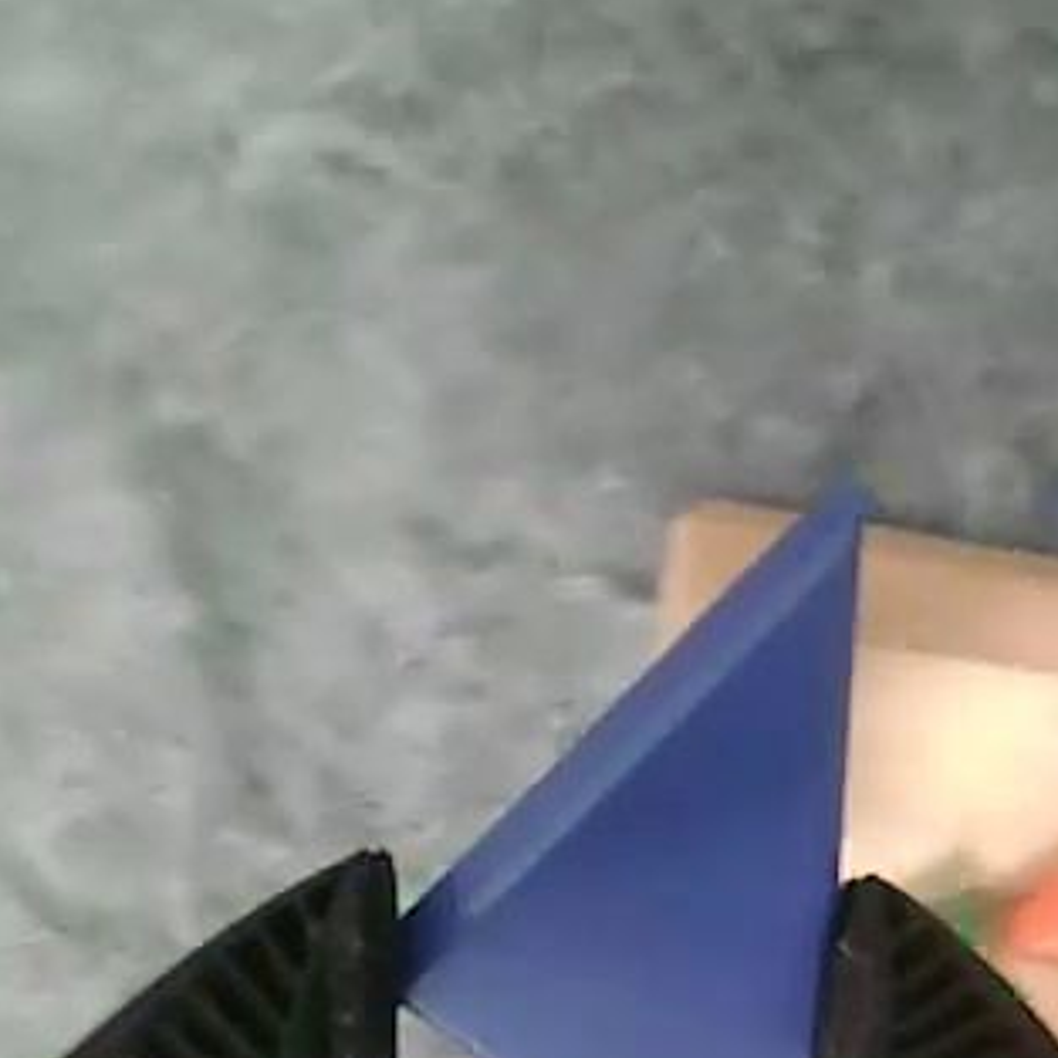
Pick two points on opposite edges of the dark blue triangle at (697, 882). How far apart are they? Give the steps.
Actual size: about 3.3 cm
Endpoints: (441, 881), (840, 883)
Apparent size = sqrt((840 - 441)^2 + (883 - 881)^2) = 399 px
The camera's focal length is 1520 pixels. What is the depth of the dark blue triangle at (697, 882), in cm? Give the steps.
Depth = focal length * actual size / apparent size = 1520 * 3.3 / 399 = 12.6 cm
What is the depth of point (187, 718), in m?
0.18
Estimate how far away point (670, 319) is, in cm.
15.5
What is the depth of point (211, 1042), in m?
0.10
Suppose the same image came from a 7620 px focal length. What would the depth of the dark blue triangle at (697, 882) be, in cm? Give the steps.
Depth = focal length * actual size / apparent size = 7620 * 3.3 / 399 = 63.0 cm
